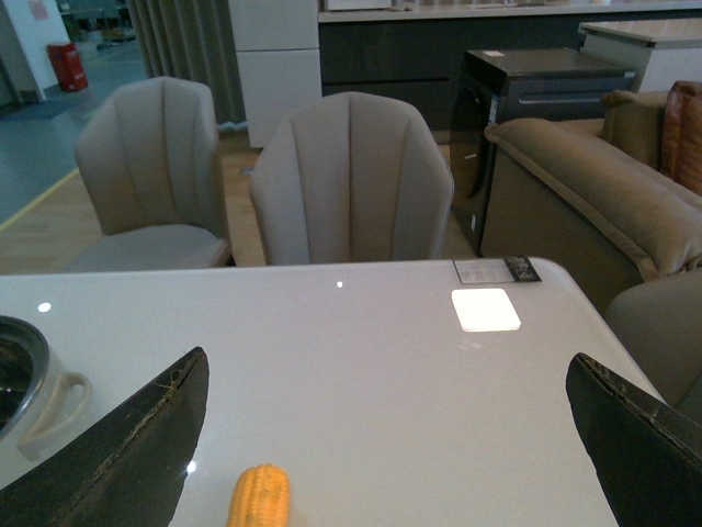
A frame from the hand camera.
Question: Can you tell if point 303,460 is closer to the camera than point 636,42?
Answer: yep

Question: Distance of point 425,438 from the lens?
Answer: 48.9 centimetres

Question: If you stretched a string from point 636,42 straight to point 597,463, how long would it be?
Answer: 218.7 centimetres

